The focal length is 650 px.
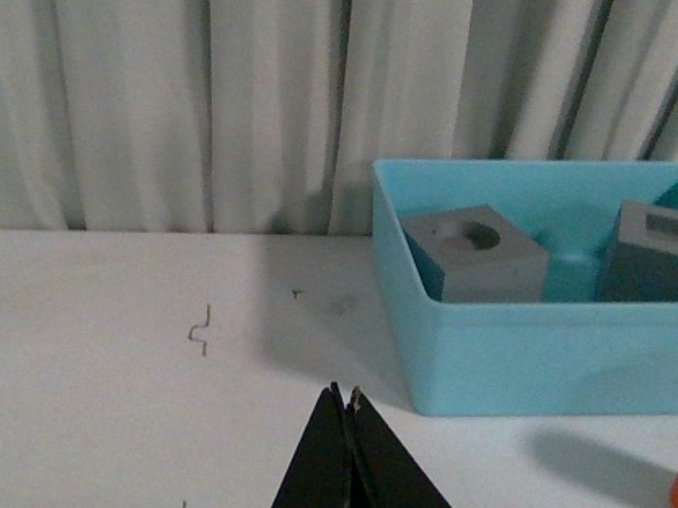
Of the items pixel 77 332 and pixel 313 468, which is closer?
pixel 313 468

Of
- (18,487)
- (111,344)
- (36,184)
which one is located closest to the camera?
(18,487)

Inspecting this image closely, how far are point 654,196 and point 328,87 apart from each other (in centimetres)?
33.2

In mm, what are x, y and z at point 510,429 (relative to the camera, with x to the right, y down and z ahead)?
(120, 123, 470)

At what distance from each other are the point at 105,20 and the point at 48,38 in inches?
2.49

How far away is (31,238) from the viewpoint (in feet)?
2.10

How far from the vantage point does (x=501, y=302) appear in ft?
1.68

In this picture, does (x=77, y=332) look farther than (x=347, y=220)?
No

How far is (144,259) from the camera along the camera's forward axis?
2.031ft

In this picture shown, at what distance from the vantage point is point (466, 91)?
0.62m

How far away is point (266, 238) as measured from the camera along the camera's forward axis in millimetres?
673

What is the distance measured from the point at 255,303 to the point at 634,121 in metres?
0.40

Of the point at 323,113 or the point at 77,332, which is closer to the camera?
the point at 77,332

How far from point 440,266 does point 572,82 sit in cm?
26.7

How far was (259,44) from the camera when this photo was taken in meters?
0.56

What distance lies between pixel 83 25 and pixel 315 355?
1.128 feet

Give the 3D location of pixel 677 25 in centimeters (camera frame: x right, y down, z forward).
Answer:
(29.2, -19.9, 59.5)

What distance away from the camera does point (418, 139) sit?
24.55 inches

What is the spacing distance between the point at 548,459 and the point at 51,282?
0.44 metres

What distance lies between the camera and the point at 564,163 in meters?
0.63

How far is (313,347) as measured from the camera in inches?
20.90

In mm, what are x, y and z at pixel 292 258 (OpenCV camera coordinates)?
(-47, 4, 641)

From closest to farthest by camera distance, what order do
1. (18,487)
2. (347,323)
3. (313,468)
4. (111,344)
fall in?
(313,468) < (18,487) < (111,344) < (347,323)
